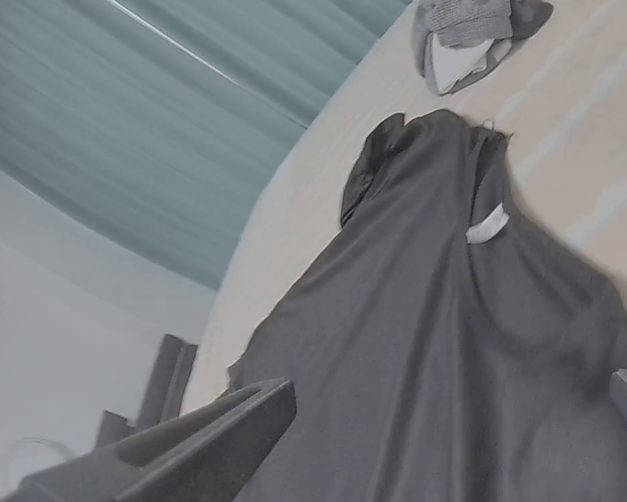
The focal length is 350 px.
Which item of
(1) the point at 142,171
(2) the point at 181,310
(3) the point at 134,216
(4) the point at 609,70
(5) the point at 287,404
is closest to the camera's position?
(5) the point at 287,404

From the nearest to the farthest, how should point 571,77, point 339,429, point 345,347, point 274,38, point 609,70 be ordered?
point 609,70 < point 571,77 < point 339,429 < point 345,347 < point 274,38

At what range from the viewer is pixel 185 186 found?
7.051 feet

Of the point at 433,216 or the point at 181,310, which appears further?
the point at 181,310

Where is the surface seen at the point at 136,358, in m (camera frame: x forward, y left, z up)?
(2.354, 1.217, -0.712)

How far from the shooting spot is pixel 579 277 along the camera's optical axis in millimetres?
132

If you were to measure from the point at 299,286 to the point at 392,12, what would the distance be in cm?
137.4

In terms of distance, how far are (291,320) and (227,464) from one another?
41.0 cm

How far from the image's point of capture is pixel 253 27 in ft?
4.73

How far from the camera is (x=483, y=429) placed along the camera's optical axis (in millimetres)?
156

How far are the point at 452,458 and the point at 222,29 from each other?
178.9 centimetres

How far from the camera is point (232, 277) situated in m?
1.21

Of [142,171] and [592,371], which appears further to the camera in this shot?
[142,171]

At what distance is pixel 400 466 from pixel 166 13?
1898 mm

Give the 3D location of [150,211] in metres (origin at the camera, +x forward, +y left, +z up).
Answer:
(2.338, 1.088, 0.233)

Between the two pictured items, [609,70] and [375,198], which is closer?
[609,70]

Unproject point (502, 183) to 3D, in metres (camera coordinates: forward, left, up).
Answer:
(0.208, -0.127, 0.045)

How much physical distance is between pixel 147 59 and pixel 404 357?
194.5 cm

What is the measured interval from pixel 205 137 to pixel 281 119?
1.445 feet

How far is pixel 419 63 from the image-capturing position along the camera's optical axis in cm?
42.1

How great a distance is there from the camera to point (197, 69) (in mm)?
1626

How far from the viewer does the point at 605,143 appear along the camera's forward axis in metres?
0.15

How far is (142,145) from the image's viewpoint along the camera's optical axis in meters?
1.98
